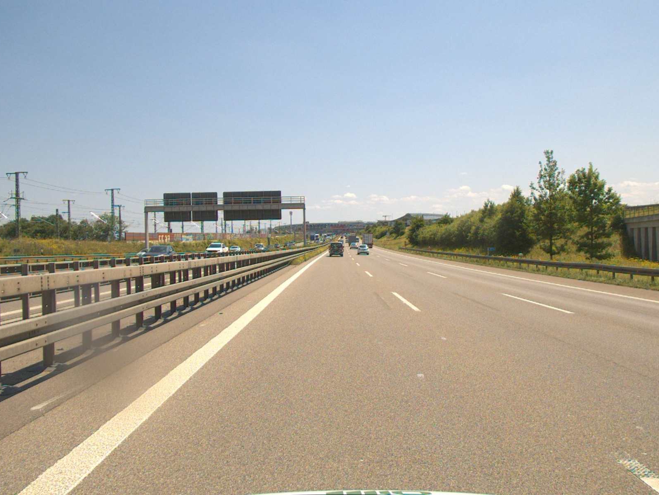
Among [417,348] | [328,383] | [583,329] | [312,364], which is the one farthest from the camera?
[583,329]

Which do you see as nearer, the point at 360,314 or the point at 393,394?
the point at 393,394

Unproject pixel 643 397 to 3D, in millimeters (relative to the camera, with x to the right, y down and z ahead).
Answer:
(3274, 1490, 6886)

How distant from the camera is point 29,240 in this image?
72333 mm

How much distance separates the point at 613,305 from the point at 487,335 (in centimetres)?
792

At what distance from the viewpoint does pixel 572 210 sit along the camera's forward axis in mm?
56270

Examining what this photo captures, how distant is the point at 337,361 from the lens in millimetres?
8907

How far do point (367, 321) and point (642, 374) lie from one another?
21.7 feet

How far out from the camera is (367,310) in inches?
630

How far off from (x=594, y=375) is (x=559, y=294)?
14262mm

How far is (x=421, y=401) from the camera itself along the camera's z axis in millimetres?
6639

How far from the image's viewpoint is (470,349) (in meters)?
10.00

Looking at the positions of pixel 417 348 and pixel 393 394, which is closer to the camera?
pixel 393 394

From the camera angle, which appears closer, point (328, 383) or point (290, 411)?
point (290, 411)

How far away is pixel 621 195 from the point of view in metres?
53.5

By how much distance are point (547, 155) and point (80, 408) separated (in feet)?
202

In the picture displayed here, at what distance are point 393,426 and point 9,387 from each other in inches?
172

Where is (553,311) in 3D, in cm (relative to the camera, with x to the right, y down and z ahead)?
(545, 149, 1608)

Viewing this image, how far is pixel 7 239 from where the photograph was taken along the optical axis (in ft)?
221

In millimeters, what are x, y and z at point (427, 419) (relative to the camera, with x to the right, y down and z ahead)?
(875, 1460, 5919)

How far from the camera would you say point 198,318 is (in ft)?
46.4

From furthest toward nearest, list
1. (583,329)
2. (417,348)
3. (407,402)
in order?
(583,329) > (417,348) > (407,402)

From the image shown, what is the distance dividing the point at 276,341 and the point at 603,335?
5.79 m
